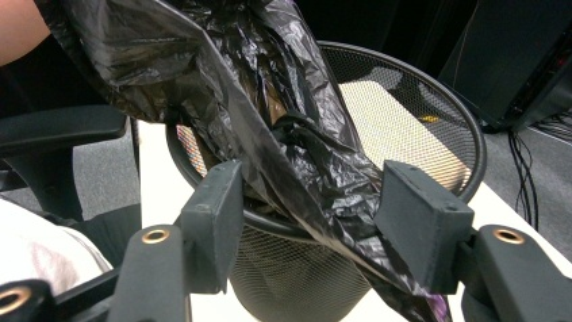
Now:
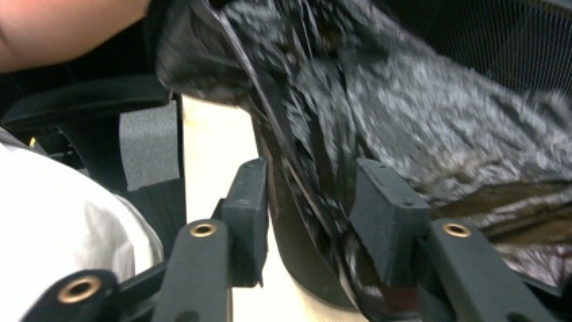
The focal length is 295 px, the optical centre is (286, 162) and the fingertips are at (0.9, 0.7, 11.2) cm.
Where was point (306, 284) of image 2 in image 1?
[257, 315]
